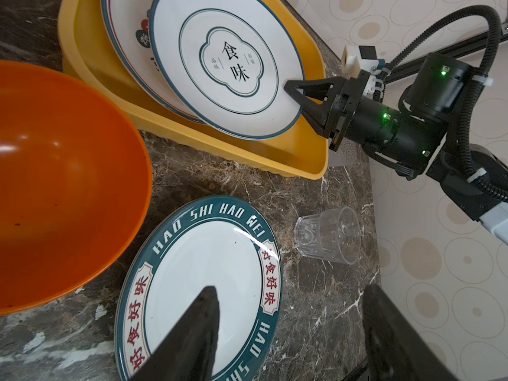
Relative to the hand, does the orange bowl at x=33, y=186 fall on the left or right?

Left

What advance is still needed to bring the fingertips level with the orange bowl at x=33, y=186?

75 mm

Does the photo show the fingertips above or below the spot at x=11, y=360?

Above

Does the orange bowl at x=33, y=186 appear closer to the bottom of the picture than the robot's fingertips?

No

